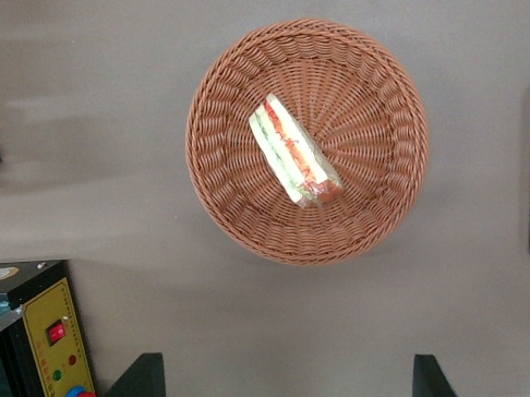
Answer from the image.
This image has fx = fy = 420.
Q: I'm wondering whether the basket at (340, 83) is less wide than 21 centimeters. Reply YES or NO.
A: NO
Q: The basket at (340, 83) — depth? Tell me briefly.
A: 52.3 centimeters, roughly.
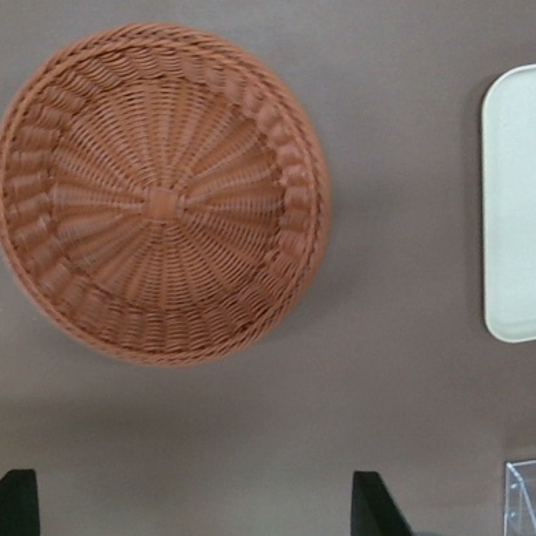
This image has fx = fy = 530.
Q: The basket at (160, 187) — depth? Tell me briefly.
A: 48.8 centimeters, roughly.
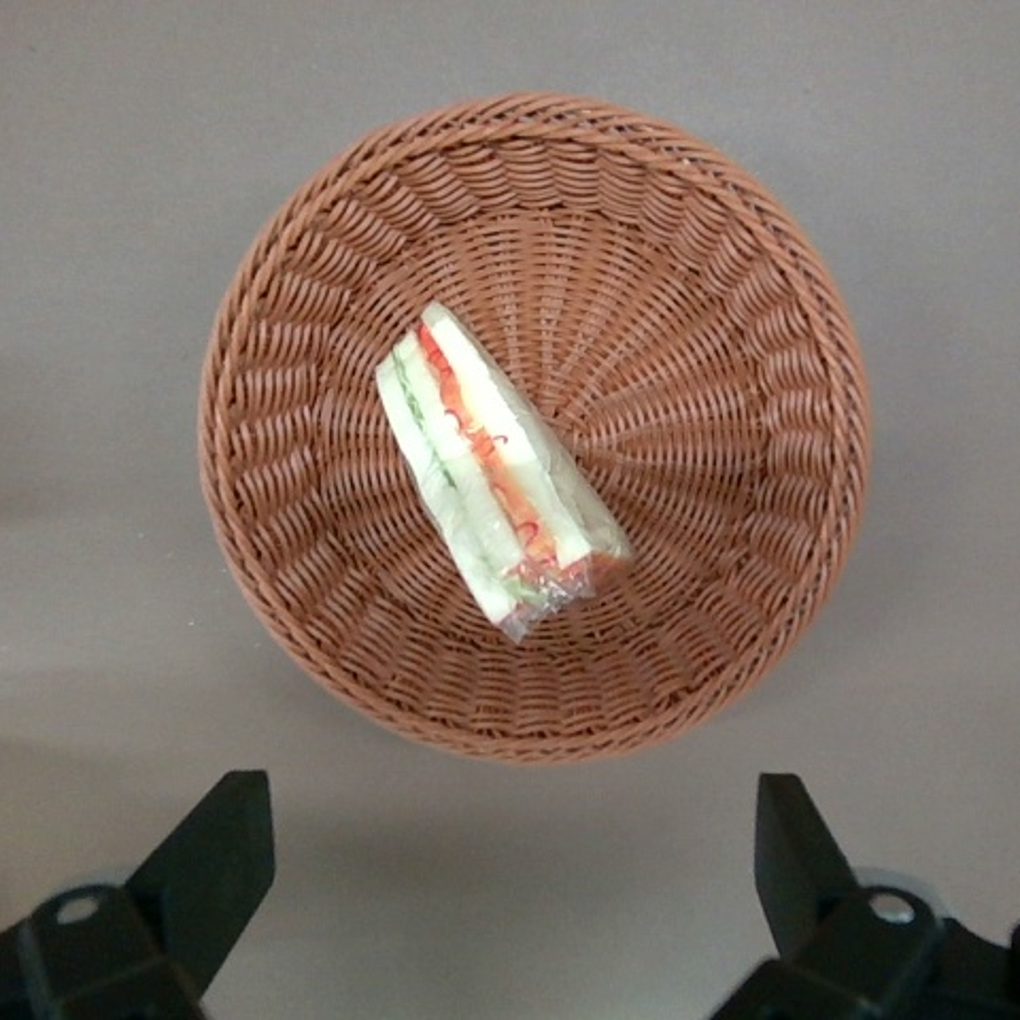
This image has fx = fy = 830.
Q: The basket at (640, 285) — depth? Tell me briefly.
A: 37.8 centimeters, roughly.
